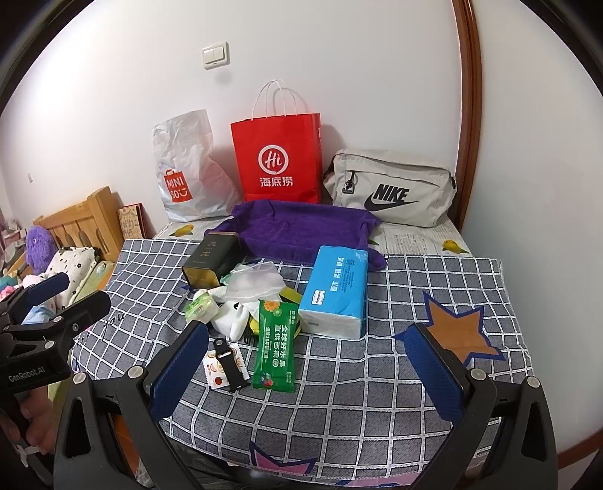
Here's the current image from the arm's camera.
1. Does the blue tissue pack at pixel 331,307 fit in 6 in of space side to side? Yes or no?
yes
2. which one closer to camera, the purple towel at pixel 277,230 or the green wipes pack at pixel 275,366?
the green wipes pack
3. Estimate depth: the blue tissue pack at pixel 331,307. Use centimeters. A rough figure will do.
31 cm
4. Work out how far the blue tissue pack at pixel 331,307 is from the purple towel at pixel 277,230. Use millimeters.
318 mm
